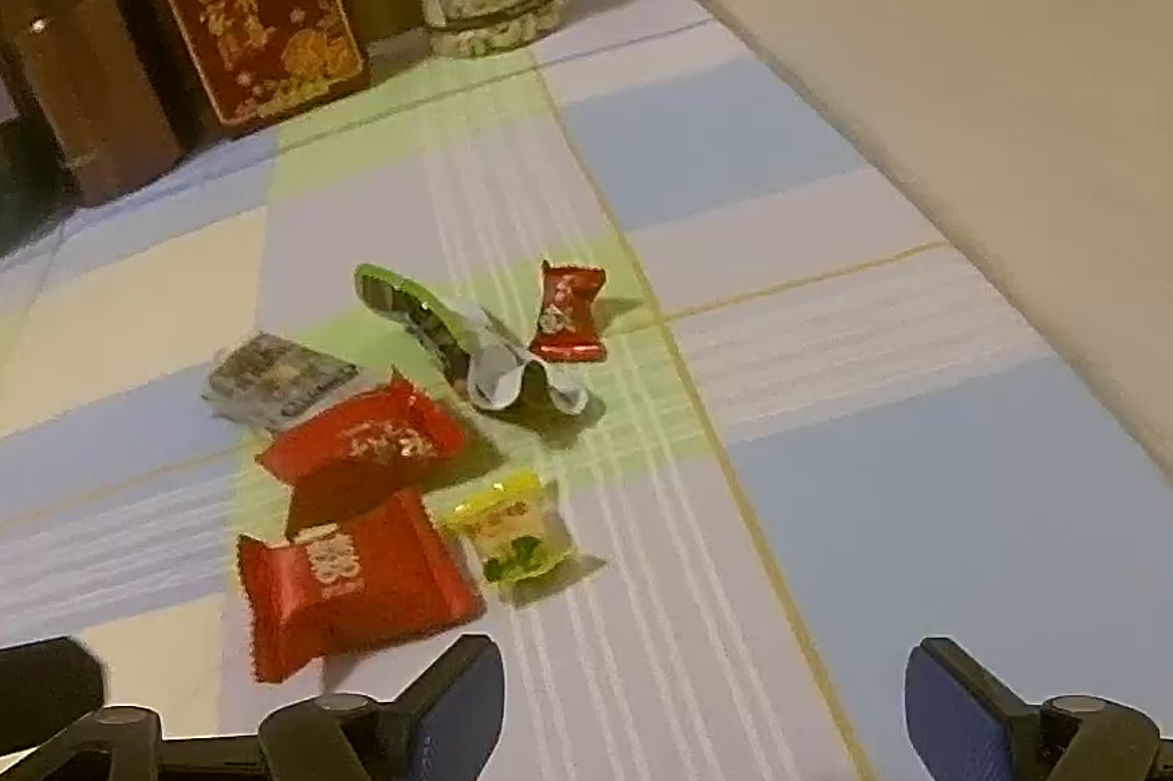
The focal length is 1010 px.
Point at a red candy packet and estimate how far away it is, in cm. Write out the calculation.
Location: (373, 580)
Edge pixels: (331, 526), (371, 647)
Size in the image = sqrt((371 - 331)^2 + (647 - 526)^2) = 127 px
Actual size: about 3.8 cm
Distance = focal length * actual size / size in the image = 1010 * 3.8 / 127 = 30.2 cm
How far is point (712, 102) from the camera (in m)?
0.513
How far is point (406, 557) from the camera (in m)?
0.289
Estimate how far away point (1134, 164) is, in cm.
25.6
